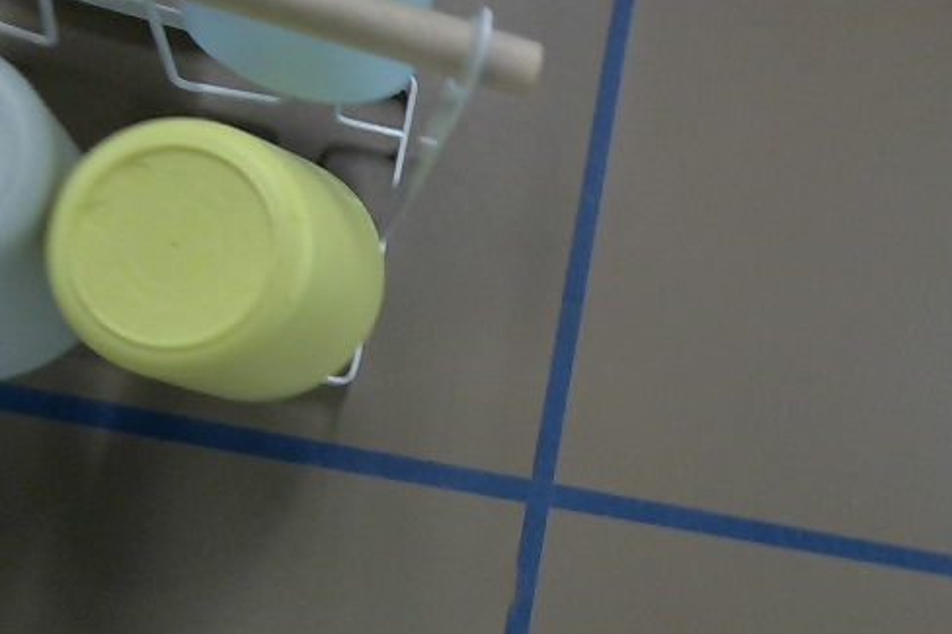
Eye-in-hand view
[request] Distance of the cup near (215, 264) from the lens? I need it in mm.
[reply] 193 mm
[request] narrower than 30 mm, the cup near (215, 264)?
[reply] no
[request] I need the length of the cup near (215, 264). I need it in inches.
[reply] 3.3 in
